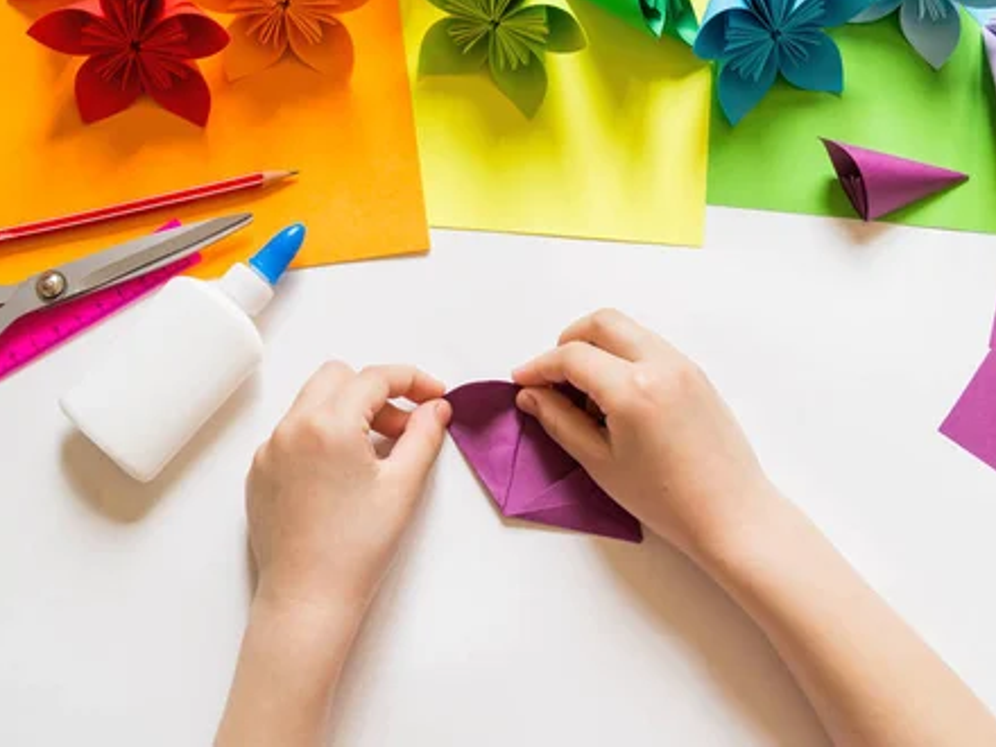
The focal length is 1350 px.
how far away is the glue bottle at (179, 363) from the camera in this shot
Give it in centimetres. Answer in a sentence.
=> Measured from the camera, the glue bottle at (179, 363) is 65.4cm away.
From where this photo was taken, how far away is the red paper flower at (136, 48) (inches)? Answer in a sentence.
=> Measured from the camera, the red paper flower at (136, 48) is 26.8in away.
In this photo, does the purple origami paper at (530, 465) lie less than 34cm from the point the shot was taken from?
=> No
